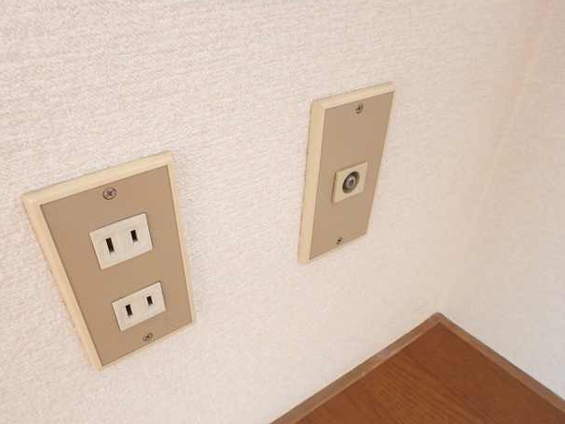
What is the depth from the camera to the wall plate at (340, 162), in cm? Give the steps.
Edges: (393, 84), (300, 263)
Actual size across the line of sight ≈ 14.0 cm
Apparent size = √((393 - 300)² + (263 - 84)²) = 202 px
Focal length ≈ 400 px
Depth = focal length × actual size / apparent size = 400 × 14.0 / 202 = 27.7 cm
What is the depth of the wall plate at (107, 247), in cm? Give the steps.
Edges: (89, 174), (143, 348)
Actual size across the line of sight ≈ 9.9 cm
Apparent size = √((143 - 89)² + (348 - 174)²) = 182 px
Depth = focal length × actual size / apparent size = 400 × 9.9 / 182 = 21.8 cm
